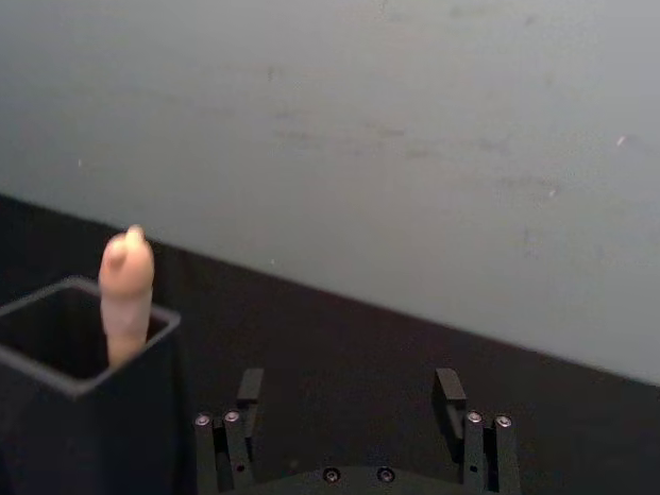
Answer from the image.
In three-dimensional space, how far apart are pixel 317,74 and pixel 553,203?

About 9.5 inches.

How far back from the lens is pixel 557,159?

About 13.6 inches.

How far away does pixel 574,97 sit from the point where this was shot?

About 12.9 inches.

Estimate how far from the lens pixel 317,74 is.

About 15.5 inches.

